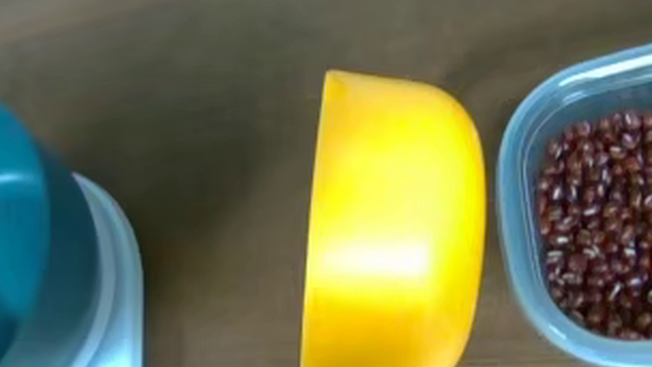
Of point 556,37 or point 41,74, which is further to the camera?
point 41,74

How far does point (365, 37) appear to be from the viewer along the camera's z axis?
1.300 ft

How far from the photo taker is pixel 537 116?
0.27 m

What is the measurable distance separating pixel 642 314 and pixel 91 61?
0.36 m

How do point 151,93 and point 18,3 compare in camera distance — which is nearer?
point 151,93

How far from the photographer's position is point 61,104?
1.500 feet

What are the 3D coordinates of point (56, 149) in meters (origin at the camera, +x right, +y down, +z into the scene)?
(-0.172, -0.021, 0.445)

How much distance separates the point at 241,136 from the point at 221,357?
0.12 meters

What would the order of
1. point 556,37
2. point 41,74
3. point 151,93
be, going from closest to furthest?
1. point 556,37
2. point 151,93
3. point 41,74

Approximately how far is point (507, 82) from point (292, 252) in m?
0.14

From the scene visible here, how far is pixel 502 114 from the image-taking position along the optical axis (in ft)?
1.16

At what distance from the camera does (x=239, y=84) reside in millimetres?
415

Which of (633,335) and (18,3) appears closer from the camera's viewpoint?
(633,335)

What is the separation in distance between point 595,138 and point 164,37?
0.903 feet

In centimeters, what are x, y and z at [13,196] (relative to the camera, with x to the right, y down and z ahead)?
(-17.3, 0.8, 38.5)

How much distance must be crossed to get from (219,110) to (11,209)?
0.424ft

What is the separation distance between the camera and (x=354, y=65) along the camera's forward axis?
15.48 inches

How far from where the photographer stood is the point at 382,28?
1.293 feet

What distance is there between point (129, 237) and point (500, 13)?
9.17 inches

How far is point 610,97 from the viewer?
0.903 ft

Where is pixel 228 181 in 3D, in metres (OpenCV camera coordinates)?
(-0.055, -0.001, 0.394)

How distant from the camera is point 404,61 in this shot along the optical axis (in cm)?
38.3

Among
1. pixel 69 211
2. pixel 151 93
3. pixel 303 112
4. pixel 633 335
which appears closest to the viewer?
pixel 633 335
